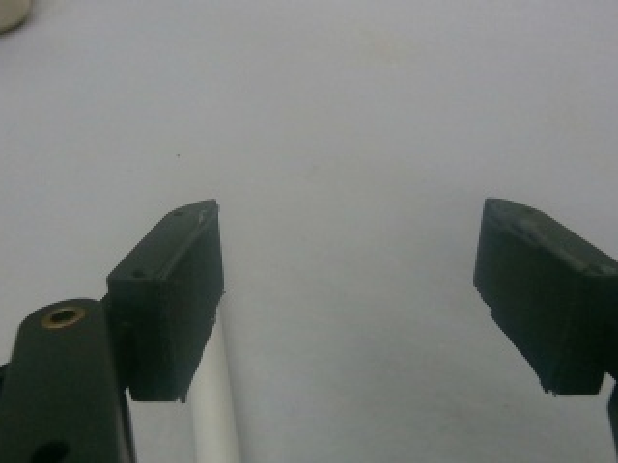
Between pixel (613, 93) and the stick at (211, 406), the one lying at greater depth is pixel (613, 93).
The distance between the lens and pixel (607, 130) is 18.6 cm.
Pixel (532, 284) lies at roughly 8.0 cm from the camera.
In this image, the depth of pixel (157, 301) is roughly 7.0 cm.
